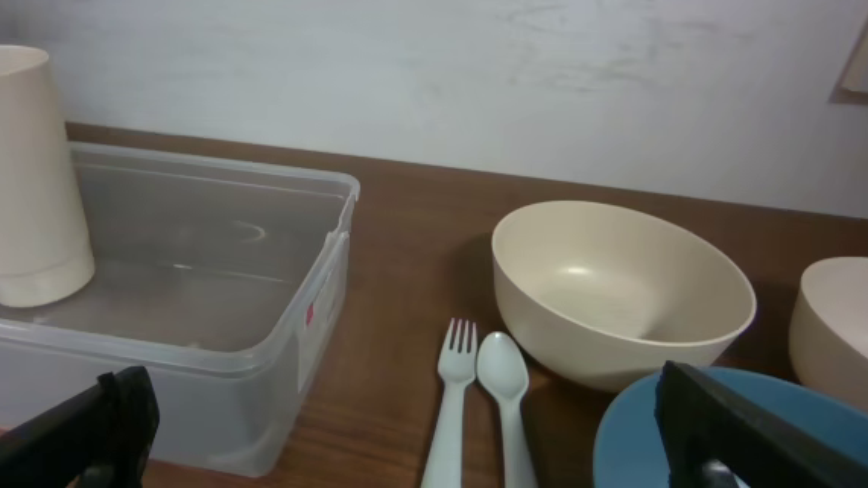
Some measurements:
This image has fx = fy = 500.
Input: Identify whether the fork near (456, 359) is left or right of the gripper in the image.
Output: Right.
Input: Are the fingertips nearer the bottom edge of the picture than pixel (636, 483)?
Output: No.
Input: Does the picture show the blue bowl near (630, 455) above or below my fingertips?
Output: Below.
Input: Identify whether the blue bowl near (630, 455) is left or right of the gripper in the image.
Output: Right.
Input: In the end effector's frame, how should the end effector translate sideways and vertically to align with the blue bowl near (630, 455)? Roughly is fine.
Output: 11 cm right, 13 cm down.
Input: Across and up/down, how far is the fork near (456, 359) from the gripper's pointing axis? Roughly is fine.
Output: 4 cm right, 15 cm down.
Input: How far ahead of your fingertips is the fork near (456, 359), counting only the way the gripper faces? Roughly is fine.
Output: 19 cm.
